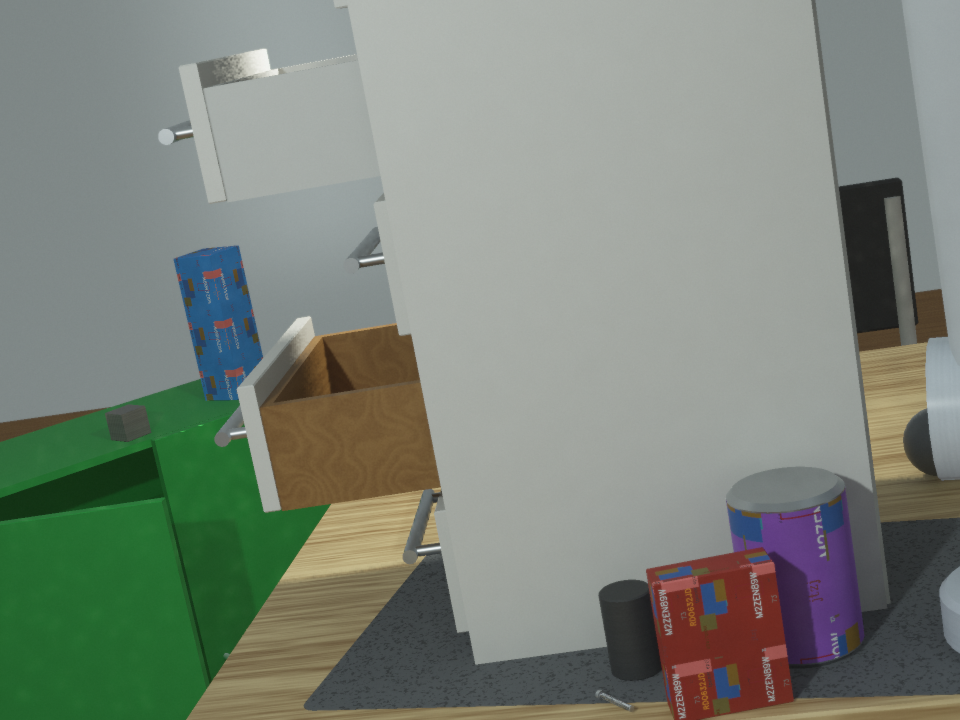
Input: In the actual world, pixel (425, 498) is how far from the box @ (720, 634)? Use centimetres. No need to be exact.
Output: 36 centimetres.
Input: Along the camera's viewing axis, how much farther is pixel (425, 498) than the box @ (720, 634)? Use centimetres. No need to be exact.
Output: 30 centimetres.
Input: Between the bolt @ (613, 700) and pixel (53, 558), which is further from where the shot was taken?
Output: Pixel (53, 558).
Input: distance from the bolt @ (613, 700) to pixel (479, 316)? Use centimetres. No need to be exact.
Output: 26 centimetres.
